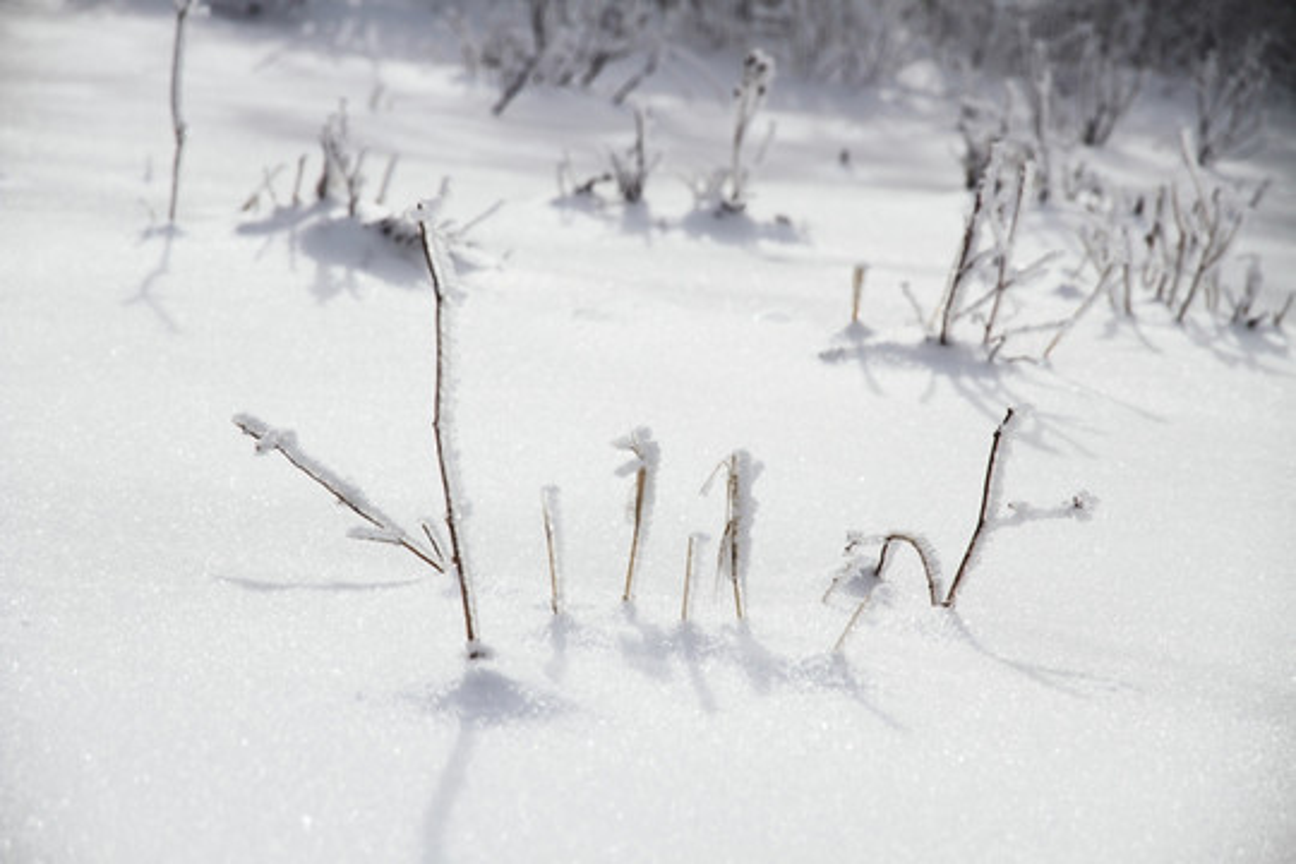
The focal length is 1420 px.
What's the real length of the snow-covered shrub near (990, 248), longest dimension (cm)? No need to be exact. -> 16 cm
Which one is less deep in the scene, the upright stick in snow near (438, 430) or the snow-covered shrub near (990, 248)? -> the upright stick in snow
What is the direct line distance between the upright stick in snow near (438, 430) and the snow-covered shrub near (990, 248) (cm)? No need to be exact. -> 57 cm
